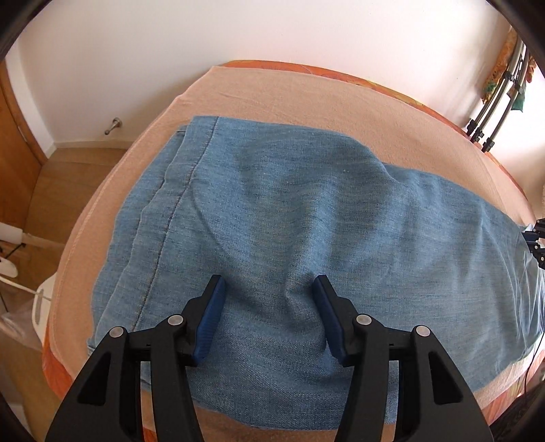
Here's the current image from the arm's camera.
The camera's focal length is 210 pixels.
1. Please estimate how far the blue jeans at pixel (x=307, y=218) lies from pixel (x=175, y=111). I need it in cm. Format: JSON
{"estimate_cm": 24.6}
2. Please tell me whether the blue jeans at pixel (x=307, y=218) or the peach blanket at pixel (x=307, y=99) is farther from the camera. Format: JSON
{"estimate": "peach blanket"}
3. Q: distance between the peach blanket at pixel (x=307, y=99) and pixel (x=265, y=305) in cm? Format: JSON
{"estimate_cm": 28.5}
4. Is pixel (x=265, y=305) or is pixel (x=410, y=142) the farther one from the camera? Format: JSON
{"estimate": "pixel (x=410, y=142)"}
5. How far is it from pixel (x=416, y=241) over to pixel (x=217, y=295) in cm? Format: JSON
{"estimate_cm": 15.6}
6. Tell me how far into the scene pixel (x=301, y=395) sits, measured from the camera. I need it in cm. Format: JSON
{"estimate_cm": 8.8}
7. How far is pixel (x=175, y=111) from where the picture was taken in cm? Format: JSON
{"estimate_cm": 24.3}
